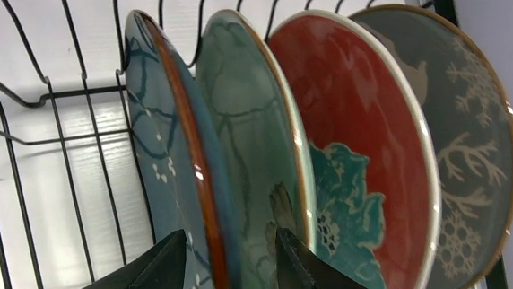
Would the dish rack at (1, 201) be left of centre in a horizontally flipped copy of this image?
Answer: no
Which side edge of the image is the dish rack at (1, 201) close to, left or right?
Answer: left
